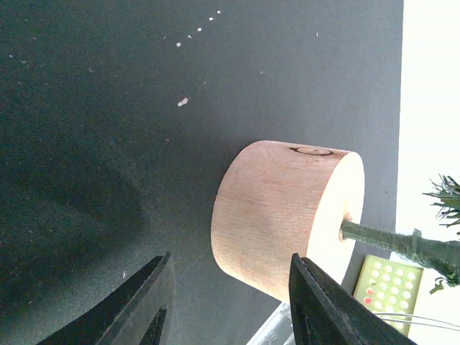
If a gradient fades the image to black at its top edge, which of the wooden disc or the tree would be dimmed more?
Answer:
The wooden disc.
Which side of the wooden disc, right or left from the camera's view, is nearer to the tree for a hand to reach in?
Answer:
Right.
If the arm must approach the wooden disc from the side without crossing over the tree in the image, should it come from the right or left?
Answer:
Left.
